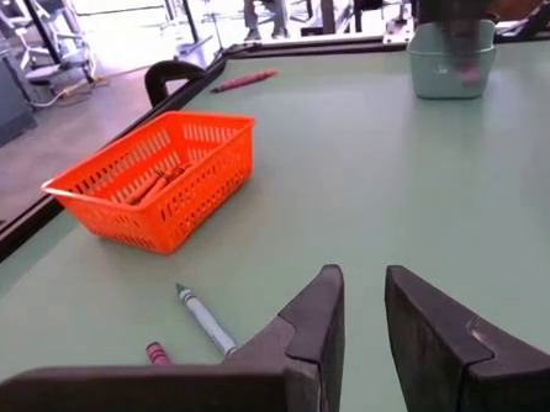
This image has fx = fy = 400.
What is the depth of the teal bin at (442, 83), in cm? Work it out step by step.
Physical span ≈ 10.2 cm
Opposite edges: (411, 59), (493, 59)
Span in the image = 493 - 411 = 82 px
Depth = focal length * physical span / span in the image = 400 * 10.2 / 82 = 49.8 cm
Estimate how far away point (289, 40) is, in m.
0.819
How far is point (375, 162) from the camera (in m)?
0.428
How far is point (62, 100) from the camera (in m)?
3.485
